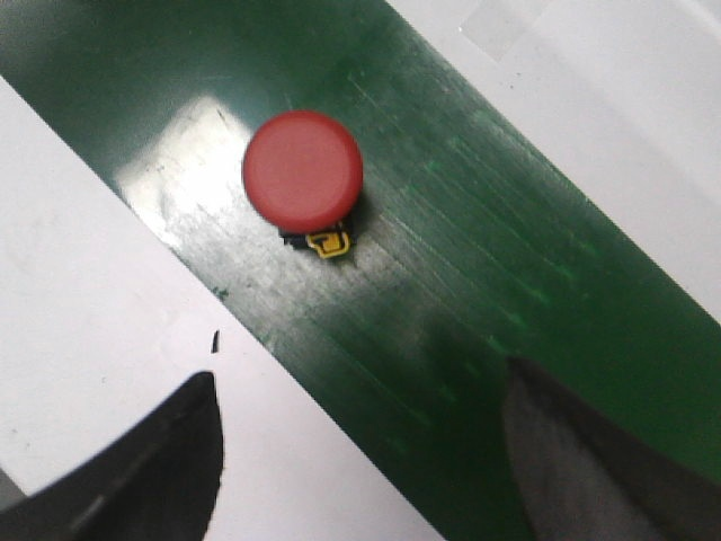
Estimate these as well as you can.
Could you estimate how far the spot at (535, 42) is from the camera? 32.3 cm.
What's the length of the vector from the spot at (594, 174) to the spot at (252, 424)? 23.8 cm.
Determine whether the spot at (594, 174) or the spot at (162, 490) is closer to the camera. The spot at (162, 490).
